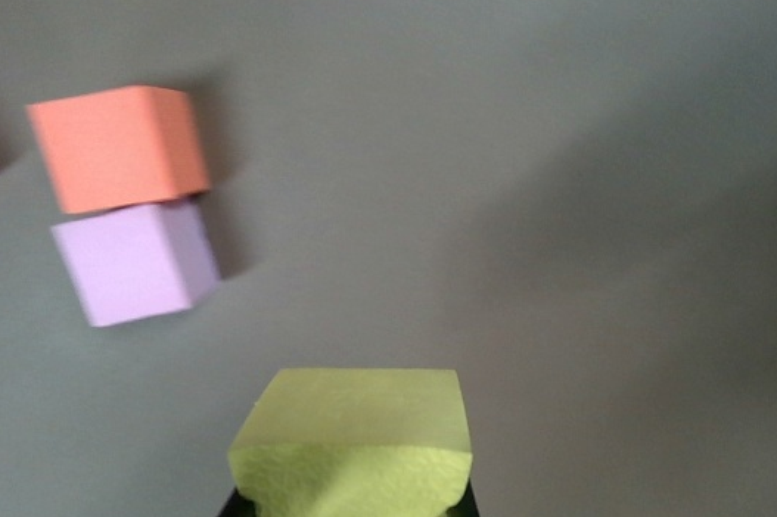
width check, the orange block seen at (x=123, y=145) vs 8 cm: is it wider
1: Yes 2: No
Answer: 2
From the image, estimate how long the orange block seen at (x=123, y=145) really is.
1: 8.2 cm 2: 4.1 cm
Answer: 1
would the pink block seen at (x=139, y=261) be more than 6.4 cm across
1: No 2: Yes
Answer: 2
